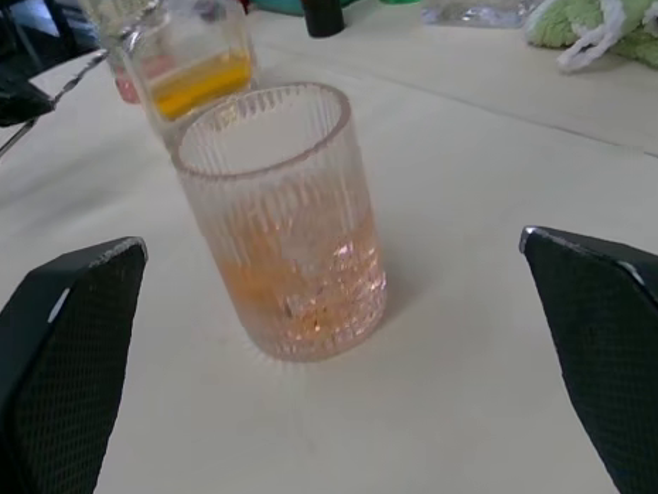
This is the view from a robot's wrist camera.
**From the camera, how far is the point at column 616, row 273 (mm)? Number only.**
79

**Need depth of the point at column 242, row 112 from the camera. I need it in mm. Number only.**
223

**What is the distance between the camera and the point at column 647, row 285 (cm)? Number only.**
7.4

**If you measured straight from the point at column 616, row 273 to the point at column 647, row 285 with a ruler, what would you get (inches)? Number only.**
0.2

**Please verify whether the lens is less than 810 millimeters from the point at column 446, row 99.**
yes

